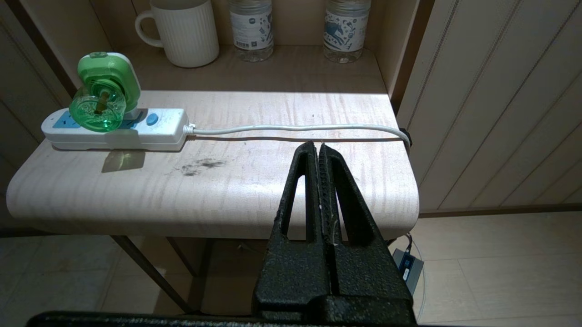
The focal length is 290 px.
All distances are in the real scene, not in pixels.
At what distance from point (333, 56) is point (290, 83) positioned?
0.09m

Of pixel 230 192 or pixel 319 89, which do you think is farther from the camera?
pixel 319 89

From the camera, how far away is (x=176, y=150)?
36.5cm

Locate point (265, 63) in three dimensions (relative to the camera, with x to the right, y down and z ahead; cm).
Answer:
(-4.8, -17.6, 50.9)

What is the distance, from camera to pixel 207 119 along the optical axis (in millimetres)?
421

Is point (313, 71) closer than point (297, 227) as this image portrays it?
No

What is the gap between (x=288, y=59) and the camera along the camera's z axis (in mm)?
516

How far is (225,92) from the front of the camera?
460mm

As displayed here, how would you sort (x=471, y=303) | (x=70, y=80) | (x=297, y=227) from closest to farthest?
1. (x=297, y=227)
2. (x=70, y=80)
3. (x=471, y=303)

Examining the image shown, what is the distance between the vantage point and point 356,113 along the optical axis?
0.42 metres

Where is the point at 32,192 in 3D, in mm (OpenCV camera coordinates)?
(-298, 32, 332)

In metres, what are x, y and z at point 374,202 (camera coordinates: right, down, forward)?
(0.088, 0.040, 0.316)

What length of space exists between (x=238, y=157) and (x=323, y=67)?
0.787ft

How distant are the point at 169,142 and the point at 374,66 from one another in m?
0.34

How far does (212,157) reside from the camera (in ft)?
1.20

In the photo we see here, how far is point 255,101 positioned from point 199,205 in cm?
19.1

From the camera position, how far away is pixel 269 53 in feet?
1.68

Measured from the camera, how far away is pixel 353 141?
38.0cm

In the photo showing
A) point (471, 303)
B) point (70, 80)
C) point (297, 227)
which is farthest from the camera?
point (471, 303)

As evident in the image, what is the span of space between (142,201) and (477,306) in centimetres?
99.4

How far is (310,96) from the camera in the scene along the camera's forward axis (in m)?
0.45

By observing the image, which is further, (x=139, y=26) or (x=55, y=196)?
(x=139, y=26)

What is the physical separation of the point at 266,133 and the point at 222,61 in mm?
206
